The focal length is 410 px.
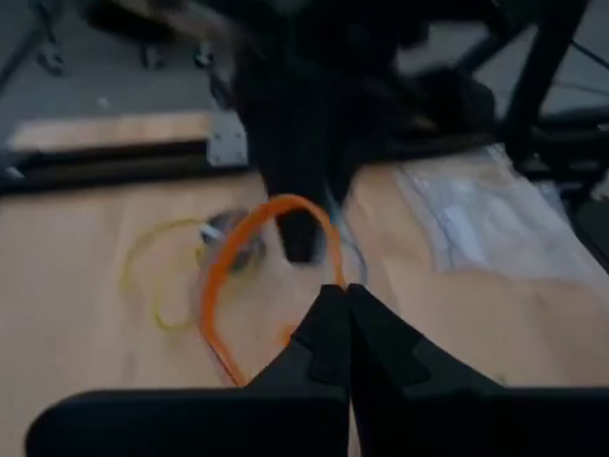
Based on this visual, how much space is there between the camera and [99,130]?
63.9 centimetres

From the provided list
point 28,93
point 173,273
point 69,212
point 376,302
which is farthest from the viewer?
point 28,93

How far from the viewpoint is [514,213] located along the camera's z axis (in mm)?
504

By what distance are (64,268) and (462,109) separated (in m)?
0.440

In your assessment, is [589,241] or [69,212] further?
[69,212]

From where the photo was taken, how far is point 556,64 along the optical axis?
0.519 m

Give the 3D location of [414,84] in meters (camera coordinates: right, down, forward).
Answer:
(0.051, -0.067, 0.191)

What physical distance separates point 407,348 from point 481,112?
168mm

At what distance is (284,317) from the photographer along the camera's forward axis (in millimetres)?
408

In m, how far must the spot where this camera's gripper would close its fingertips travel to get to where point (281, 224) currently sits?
0.077

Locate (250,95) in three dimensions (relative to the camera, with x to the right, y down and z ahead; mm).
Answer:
(-22, -55, 171)

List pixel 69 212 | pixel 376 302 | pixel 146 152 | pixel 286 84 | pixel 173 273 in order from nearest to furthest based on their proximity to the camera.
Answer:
pixel 376 302 → pixel 286 84 → pixel 173 273 → pixel 69 212 → pixel 146 152

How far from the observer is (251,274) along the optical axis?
0.447 metres

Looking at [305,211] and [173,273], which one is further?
[173,273]

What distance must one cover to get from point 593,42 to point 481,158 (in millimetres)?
2870

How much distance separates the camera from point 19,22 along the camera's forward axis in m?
3.054

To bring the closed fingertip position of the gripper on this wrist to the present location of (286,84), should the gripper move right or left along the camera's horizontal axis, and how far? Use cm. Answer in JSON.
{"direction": "left", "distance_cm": 1.9}

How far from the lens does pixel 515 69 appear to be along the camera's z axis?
0.563 meters

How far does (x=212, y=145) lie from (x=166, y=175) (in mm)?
76

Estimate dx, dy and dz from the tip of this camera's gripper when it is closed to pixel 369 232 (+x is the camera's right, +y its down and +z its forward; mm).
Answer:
(66, -15, 383)

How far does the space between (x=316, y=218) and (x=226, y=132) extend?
18.49 inches

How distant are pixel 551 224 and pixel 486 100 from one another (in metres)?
0.358

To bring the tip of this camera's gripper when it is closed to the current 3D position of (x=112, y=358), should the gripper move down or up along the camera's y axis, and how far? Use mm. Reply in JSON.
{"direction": "down", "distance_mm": 100}

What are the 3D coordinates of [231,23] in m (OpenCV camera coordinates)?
(-0.026, -0.073, 0.147)

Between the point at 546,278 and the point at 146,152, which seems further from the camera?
the point at 146,152

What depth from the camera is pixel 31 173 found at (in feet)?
1.800

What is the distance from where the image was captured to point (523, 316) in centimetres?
40.8
